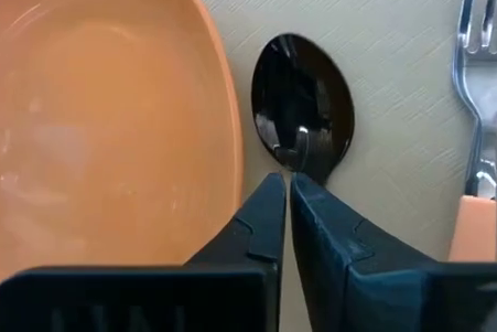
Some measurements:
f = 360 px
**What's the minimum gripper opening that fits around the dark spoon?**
4.6 cm.

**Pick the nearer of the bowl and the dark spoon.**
The dark spoon.

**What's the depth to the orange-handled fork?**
12.7 cm.

